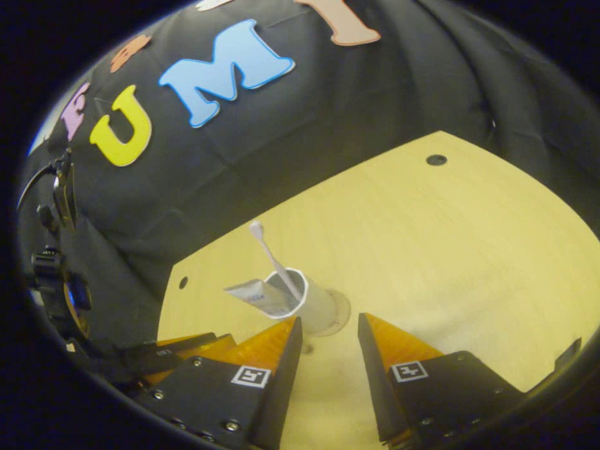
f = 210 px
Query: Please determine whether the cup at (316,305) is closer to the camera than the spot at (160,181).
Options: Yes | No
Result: Yes
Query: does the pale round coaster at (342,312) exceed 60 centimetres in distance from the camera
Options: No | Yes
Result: No
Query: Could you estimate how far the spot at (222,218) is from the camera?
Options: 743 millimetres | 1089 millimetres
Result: 743 millimetres
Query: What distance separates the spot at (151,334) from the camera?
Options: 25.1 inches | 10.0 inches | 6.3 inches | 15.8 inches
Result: 25.1 inches
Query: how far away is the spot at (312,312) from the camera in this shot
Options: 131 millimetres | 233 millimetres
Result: 233 millimetres
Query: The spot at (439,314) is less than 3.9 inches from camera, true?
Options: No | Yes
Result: No
